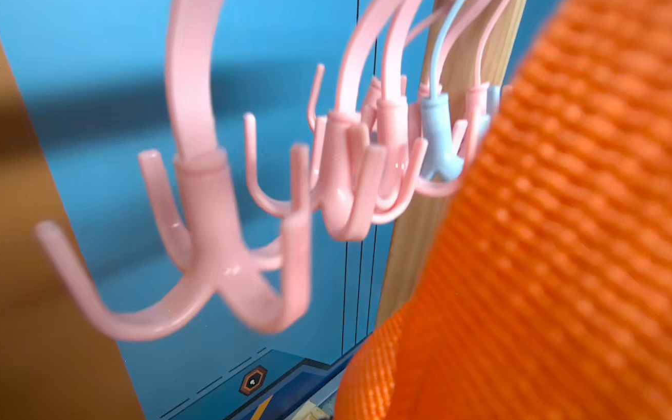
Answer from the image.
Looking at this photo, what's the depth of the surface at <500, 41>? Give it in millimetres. Roughly 181 mm.
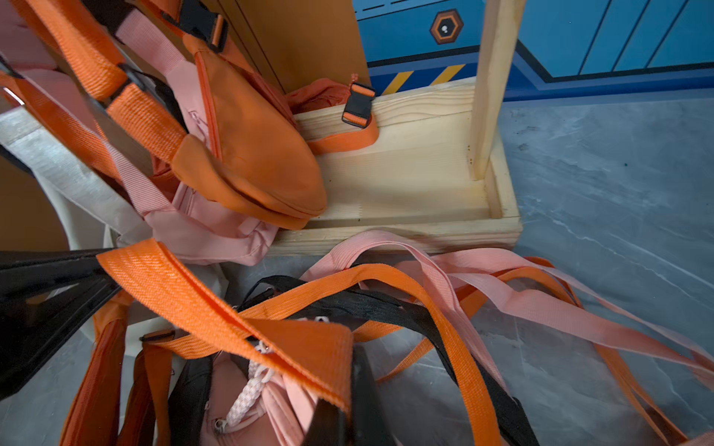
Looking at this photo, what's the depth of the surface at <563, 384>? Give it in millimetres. Roughly 225 mm.
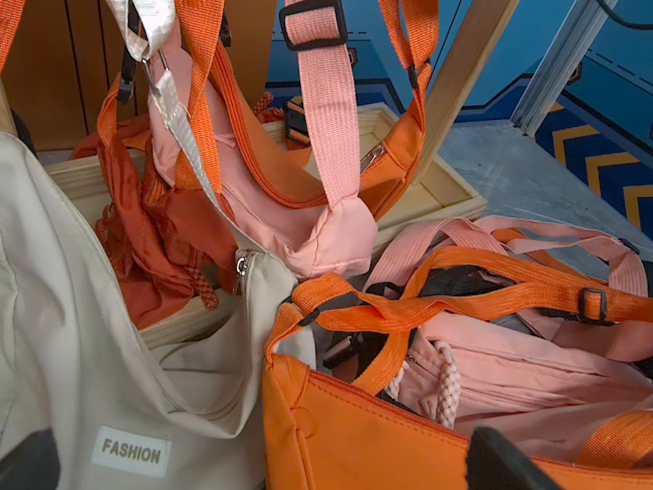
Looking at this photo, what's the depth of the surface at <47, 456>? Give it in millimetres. Roughly 83 mm.
